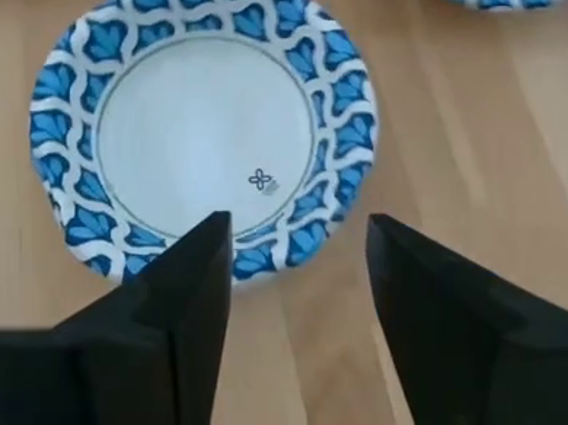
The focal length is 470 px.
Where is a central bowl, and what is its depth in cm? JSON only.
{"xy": [206, 120], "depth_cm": 27.7}
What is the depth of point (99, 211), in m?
0.235
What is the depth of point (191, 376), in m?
0.068
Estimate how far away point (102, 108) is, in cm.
27.1
